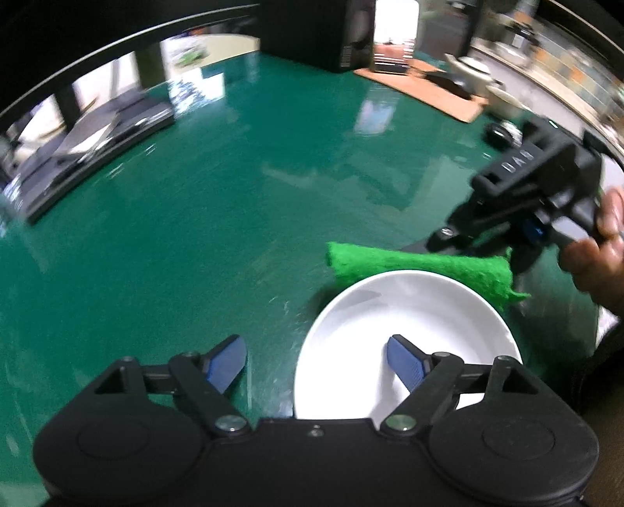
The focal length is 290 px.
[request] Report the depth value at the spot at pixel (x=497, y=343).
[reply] 12.3 centimetres
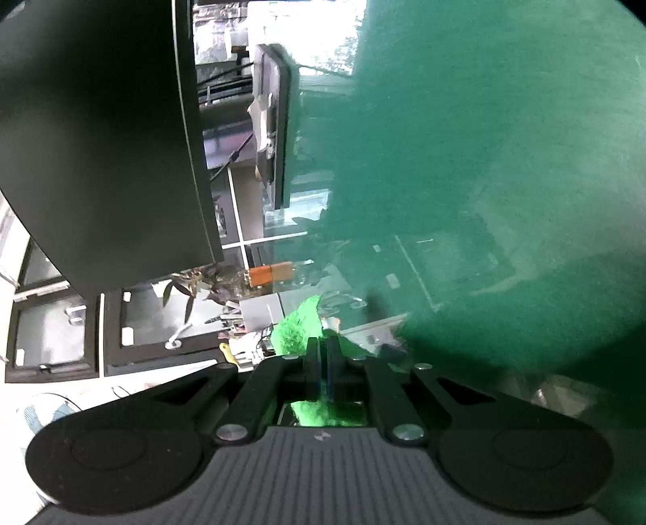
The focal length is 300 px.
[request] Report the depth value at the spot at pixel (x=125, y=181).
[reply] 34.3 centimetres
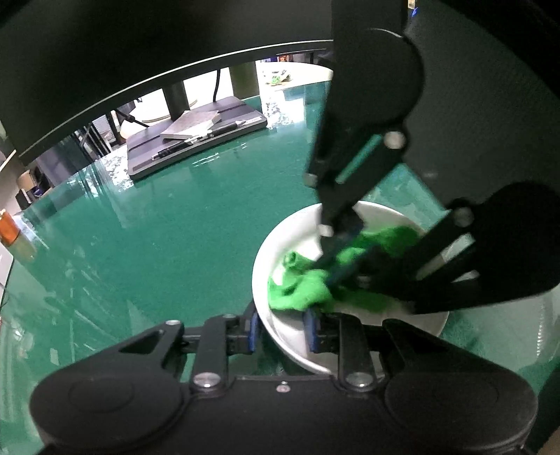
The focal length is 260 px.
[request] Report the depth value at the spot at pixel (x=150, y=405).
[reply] 4.4 centimetres
